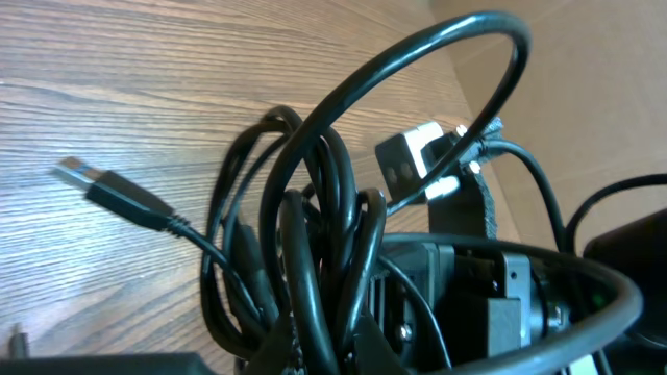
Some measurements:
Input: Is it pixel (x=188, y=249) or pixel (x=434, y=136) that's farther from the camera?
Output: It would be pixel (x=188, y=249).
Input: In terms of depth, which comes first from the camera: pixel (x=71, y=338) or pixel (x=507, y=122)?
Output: I'd say pixel (x=71, y=338).
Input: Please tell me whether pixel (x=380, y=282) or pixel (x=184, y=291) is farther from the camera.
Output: Pixel (x=184, y=291).
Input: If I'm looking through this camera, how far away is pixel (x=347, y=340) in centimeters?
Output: 7.6 cm or so.
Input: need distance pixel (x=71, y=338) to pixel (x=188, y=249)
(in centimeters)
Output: It's about 9.6 cm.
